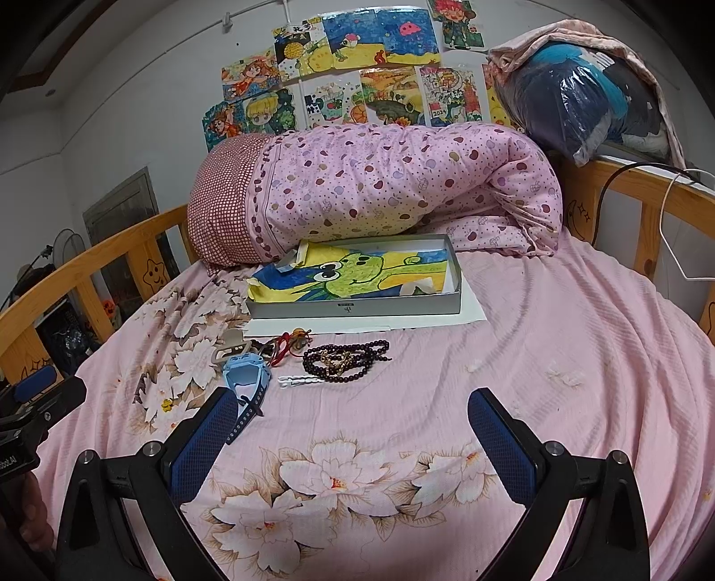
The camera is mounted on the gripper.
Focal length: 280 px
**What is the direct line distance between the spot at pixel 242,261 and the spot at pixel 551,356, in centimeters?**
As the crow flies, the spot at pixel 242,261 to the spot at pixel 551,356 is 69.2 centimeters.

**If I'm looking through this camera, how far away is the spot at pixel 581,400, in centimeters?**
Measured from the camera, the spot at pixel 581,400 is 18.6 centimeters away.

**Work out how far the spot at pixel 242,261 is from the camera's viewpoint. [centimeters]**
In this image, the depth of the spot at pixel 242,261 is roughly 67.6 centimeters.

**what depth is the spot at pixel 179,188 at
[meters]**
The z-distance from the camera to the spot at pixel 179,188 is 1.212 meters.

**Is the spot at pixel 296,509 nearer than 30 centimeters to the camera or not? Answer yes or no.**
yes

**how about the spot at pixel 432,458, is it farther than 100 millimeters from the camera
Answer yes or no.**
yes

